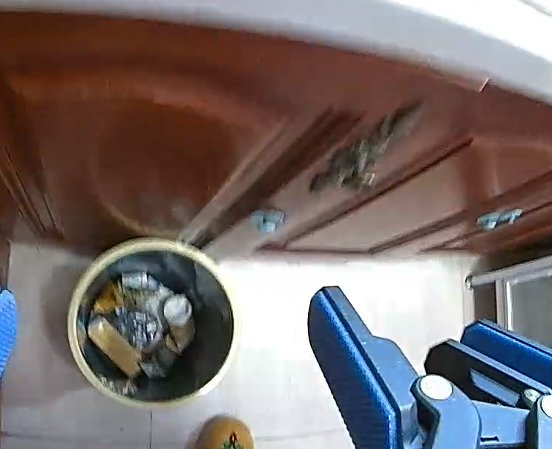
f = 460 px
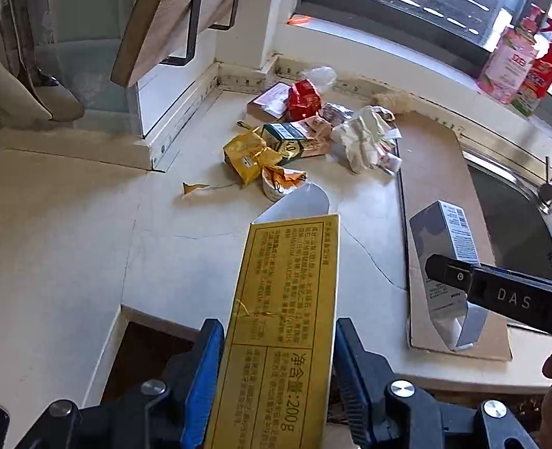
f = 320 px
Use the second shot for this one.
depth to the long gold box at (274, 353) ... 4.2 inches
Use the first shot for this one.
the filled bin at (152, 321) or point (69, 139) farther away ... the filled bin at (152, 321)
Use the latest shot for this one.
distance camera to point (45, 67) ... 11.1 inches
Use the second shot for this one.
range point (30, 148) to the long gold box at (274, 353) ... 19.7 inches
